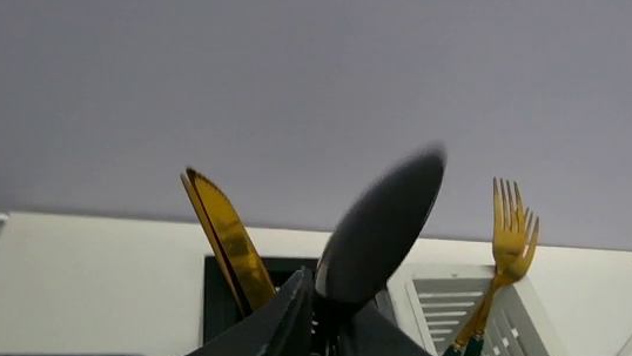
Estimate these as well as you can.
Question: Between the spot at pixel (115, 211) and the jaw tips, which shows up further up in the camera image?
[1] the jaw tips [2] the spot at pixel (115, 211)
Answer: 2

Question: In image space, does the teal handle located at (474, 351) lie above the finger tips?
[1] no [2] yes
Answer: 1

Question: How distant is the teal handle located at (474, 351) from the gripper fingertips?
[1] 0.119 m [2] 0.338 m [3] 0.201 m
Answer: 3

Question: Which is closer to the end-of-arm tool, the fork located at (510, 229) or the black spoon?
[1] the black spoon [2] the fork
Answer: 1

